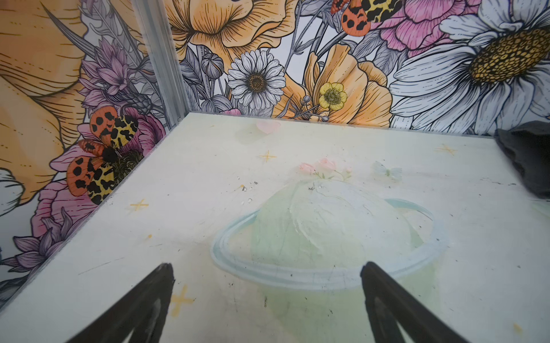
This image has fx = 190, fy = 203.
Figure out whether pixel x=168, y=62 or pixel x=230, y=171 is nearer the camera.
Answer:
pixel x=230, y=171
Pixel x=370, y=176: more than 8 inches from the lens or not? True or false?
Answer:
true
camera to pixel x=394, y=21 distance pls
Answer in inches. Just the number.
Answer:
12.9
Guess how far pixel x=157, y=251 is from the lens. Answer in inches. Just the number.
Answer:
8.3
Check whether the distance from the camera to pixel x=386, y=163 is below 30 inches. True or false?
Answer:
true
